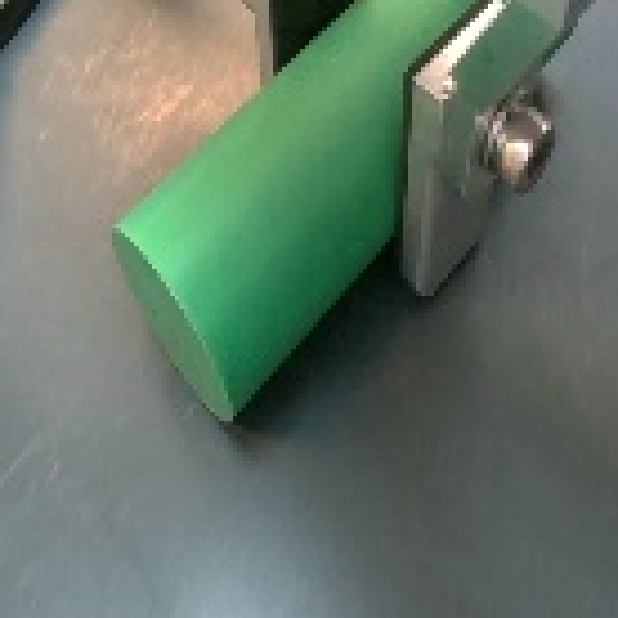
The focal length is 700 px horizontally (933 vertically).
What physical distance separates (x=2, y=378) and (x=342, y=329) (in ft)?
0.22

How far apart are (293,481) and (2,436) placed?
2.23 inches

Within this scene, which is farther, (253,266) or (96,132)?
(96,132)

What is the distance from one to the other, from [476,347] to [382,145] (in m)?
0.03

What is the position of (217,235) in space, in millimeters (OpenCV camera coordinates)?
(-16, -10, 123)

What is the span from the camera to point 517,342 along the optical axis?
0.14 metres

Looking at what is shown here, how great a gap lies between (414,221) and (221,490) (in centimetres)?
5.2

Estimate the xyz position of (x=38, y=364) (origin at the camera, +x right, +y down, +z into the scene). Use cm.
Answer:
(-5.4, 0.8, 14.1)

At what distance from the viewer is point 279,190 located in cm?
12.6

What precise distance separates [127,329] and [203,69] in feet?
0.18

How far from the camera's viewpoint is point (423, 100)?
0.12 m

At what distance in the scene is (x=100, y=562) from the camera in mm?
124

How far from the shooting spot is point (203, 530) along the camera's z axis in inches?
4.90

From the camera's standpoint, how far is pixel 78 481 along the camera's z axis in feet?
0.43

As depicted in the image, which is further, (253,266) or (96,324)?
(96,324)

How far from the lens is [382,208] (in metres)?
0.14

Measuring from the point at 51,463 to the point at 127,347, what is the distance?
0.02 m

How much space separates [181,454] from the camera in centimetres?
13.1

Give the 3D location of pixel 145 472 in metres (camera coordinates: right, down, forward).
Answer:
(-0.030, 0.023, 0.130)

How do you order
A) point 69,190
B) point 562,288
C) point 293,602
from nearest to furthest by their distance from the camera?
point 293,602 → point 562,288 → point 69,190

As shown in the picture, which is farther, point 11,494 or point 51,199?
point 51,199

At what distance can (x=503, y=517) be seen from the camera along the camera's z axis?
12.1 cm

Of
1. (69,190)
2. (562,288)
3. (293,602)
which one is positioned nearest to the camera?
(293,602)
